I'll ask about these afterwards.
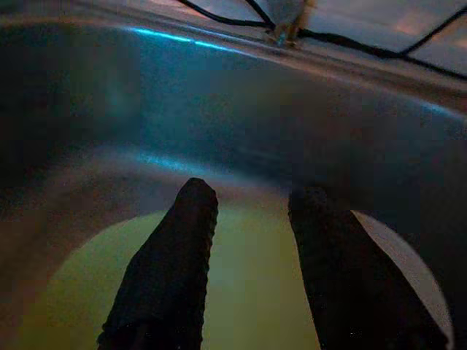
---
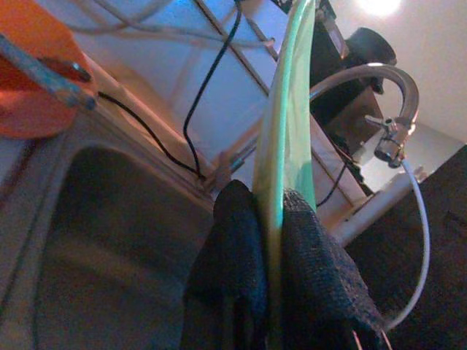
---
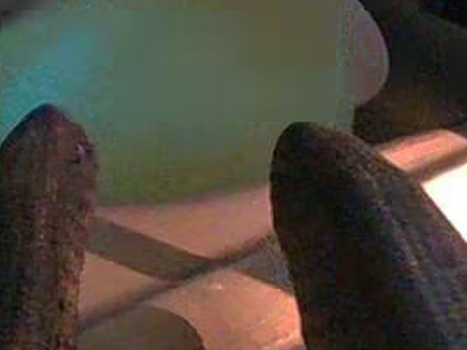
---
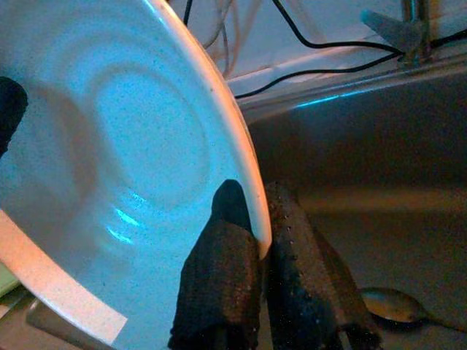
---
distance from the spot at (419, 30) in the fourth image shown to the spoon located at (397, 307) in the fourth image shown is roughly 0.310 m
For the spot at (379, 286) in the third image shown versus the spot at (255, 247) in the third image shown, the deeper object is the spot at (255, 247) in the third image shown.
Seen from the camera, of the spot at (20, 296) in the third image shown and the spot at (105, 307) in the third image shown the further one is the spot at (105, 307) in the third image shown.
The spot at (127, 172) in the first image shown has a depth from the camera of 0.370 m.
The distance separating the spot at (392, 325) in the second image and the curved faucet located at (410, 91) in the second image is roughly 0.360 m.
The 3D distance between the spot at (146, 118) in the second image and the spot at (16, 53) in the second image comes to 0.327 m.
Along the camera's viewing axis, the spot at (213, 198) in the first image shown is 0.089 m out.
